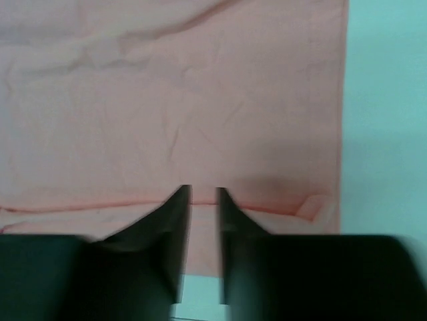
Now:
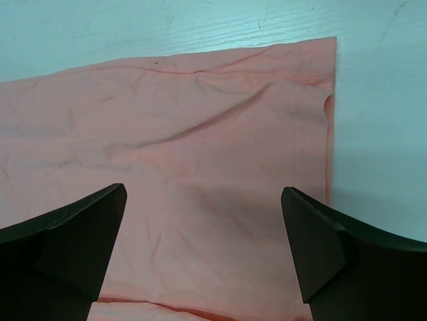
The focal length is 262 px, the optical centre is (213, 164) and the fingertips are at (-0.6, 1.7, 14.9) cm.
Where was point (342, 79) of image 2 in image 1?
out of view
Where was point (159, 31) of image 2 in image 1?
out of view
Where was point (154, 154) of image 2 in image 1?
[170, 45]
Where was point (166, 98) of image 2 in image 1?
out of view
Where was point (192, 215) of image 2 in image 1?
[209, 107]
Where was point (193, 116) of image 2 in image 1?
out of view
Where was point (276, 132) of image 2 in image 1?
[292, 13]
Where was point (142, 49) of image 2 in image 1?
out of view
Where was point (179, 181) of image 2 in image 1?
[196, 72]
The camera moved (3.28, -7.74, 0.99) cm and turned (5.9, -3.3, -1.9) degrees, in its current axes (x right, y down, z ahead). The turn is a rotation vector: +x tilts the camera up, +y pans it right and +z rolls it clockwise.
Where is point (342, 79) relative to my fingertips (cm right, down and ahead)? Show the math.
In image 1: out of view, so can't triangulate
Depth by eye ≈ 19.3 cm
Right of the camera = (x - centre x) × depth / focal length = (342 - 213) × 19.3 / 262 = 9.5 cm
Down from the camera = (y - centre y) × depth / focal length = (79 - 164) × 19.3 / 262 = -6.3 cm
From the fingertips = (right, down, depth) - fingertips = (9.5, -6.3, 19.3) - (-0.6, 1.7, 14.9) = (10.1, -8.0, 4.4) cm
Is that point where the fingertips would close? no
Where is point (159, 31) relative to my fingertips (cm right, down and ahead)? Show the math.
In image 1: out of view, so can't triangulate
Depth by eye ≈ 22.6 cm
Right of the camera ≈ -4.8 cm
Down from the camera ≈ -11.6 cm
From the fingertips = (right, down, depth) - fingertips = (-4.8, -11.6, 22.6) - (-0.6, 1.7, 14.9) = (-4.2, -13.3, 7.7) cm
Is that point where the fingertips would close? no
